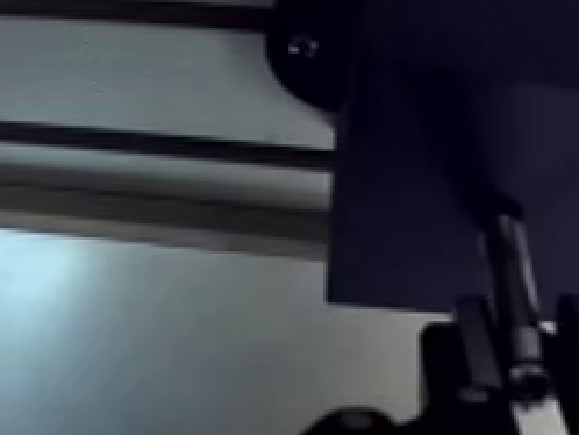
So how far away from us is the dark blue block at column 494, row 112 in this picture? About 18 cm.
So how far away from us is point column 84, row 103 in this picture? About 28 cm.
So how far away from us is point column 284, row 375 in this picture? About 35 cm.
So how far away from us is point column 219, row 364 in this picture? About 35 cm.
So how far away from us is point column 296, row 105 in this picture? About 27 cm.
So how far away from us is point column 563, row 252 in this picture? About 21 cm.
